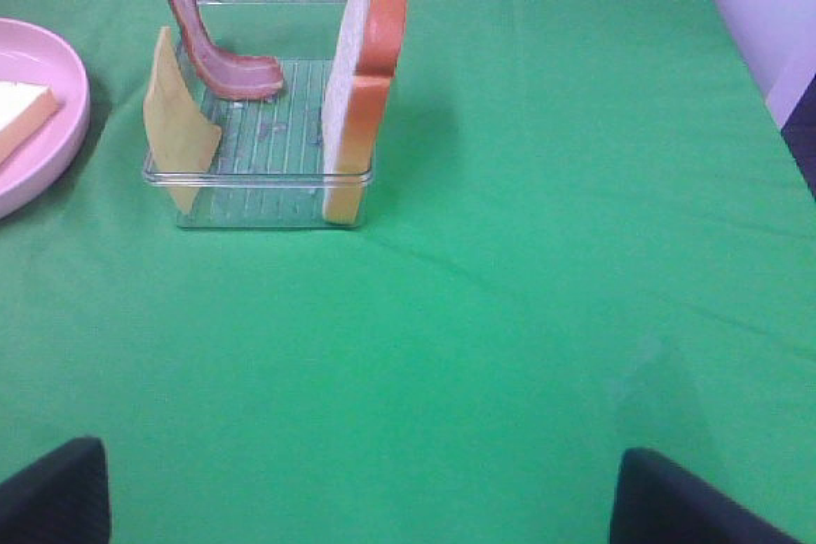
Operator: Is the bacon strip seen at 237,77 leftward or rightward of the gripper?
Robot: The answer is left.
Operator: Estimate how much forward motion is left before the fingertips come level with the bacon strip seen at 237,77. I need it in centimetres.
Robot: About 43.3 cm.
